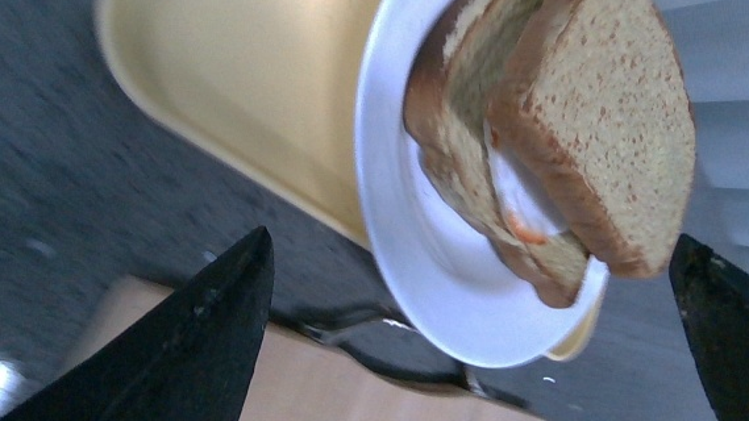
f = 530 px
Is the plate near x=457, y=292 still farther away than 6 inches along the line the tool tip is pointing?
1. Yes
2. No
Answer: 2.
